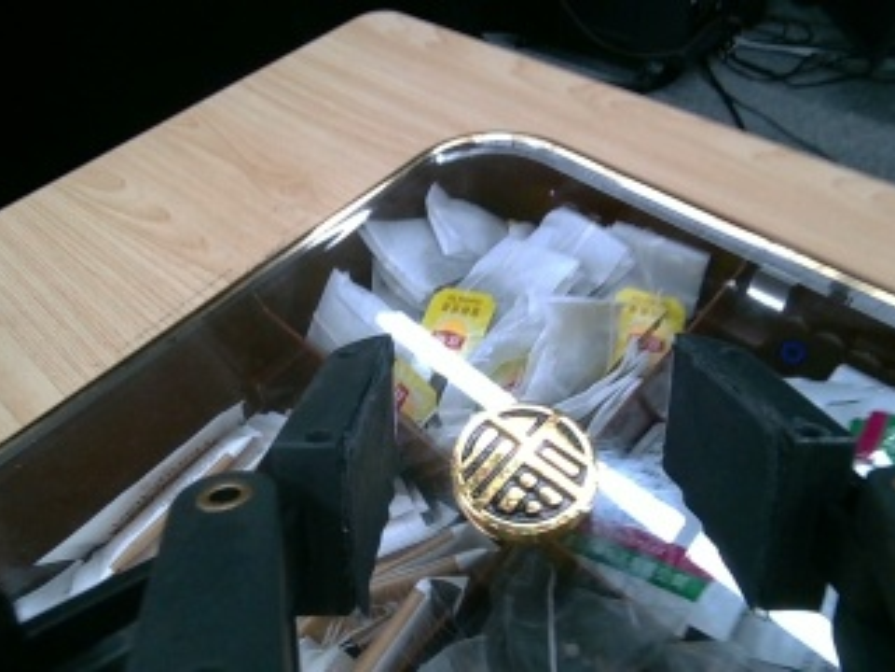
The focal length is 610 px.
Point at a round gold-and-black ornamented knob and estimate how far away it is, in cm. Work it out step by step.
Location: (524, 457)
Edges: (454, 473), (594, 473)
Size in pixels = 594 - 454 = 140 px
Physical size ≈ 3.2 cm
Distance from the camera = focal length × physical size / size in pixels = 610 × 3.2 / 140 = 13.9 cm
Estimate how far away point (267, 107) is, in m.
0.395
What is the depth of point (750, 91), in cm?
153.4
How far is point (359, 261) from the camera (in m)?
0.232
